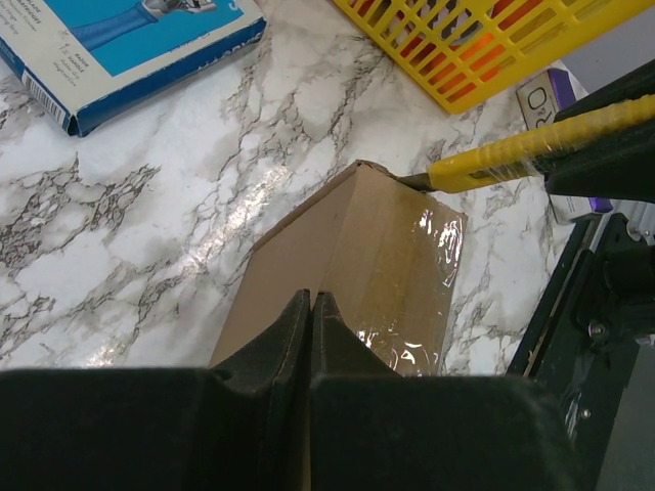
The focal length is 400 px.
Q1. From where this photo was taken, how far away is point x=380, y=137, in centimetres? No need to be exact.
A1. 42 cm.

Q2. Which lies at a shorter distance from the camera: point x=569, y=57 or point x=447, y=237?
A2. Point x=447, y=237.

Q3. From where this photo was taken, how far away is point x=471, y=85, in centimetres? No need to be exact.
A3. 41 cm.

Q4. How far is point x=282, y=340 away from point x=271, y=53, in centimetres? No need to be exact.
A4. 37 cm.

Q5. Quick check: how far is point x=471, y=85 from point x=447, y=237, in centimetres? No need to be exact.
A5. 30 cm.

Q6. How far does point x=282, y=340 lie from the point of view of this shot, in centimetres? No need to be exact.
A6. 10 cm.

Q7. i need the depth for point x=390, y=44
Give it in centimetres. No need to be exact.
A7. 43 cm.

